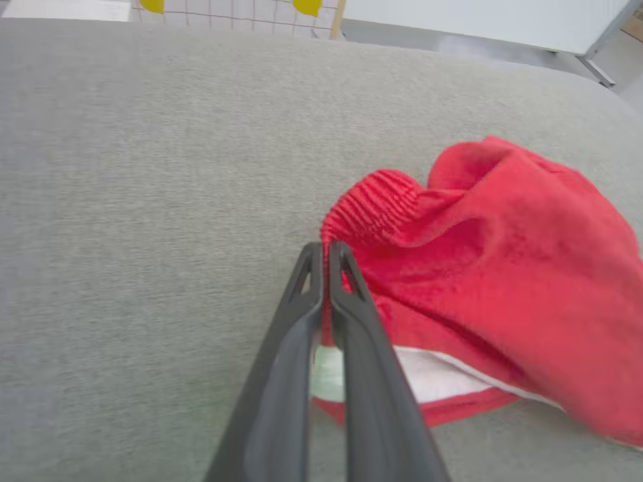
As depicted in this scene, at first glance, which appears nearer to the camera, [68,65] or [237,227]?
[237,227]

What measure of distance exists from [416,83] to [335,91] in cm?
9.7

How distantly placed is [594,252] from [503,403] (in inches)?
3.31

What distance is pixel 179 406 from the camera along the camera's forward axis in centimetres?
14.1

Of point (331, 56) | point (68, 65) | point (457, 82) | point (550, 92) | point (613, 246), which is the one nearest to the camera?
point (613, 246)

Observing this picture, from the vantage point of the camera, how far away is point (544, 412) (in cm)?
18.8

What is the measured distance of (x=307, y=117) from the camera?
24.6 cm

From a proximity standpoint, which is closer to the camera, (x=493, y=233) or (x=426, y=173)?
(x=493, y=233)

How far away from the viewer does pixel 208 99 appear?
0.231 metres

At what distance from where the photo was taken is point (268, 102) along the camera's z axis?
0.244m

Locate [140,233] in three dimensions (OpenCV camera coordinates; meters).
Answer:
(-0.095, -0.004, 0.169)

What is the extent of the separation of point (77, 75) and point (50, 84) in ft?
0.060

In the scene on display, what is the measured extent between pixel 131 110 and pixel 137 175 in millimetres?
57

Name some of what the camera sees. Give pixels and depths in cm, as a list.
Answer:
- ribbed waistband (375, 200): 16.2 cm
- shorts (522, 268): 15.9 cm

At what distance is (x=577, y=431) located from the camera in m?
0.189

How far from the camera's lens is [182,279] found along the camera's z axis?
0.164 meters

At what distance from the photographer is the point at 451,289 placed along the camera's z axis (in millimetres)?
157

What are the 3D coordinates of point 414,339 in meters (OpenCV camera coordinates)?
(0.042, 0.044, 0.149)
